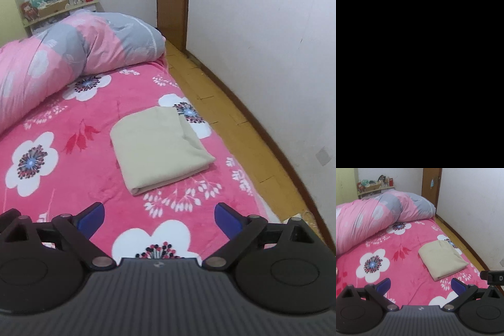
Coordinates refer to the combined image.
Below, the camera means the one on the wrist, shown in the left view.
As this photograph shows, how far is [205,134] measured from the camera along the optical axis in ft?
1.778

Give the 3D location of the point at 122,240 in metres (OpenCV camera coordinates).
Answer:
(-0.099, 0.161, 0.401)

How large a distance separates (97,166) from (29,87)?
1.335ft

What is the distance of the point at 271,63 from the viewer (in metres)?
0.689

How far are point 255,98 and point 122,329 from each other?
1.065 meters

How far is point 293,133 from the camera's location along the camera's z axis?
748 millimetres

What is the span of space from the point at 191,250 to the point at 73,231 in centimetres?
36.3

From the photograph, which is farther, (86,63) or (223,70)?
(223,70)

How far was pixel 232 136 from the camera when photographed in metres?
0.998

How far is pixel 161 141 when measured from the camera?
19.05 inches

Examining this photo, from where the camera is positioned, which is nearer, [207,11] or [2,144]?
[2,144]

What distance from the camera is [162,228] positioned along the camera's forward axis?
1.378ft

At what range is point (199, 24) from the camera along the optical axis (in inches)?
39.70

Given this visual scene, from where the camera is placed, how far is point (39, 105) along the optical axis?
62.0 cm

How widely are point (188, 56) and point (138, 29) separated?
2.882 ft

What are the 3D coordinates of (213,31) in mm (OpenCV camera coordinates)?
(278, -809, 929)

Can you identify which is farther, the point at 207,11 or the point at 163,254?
the point at 207,11
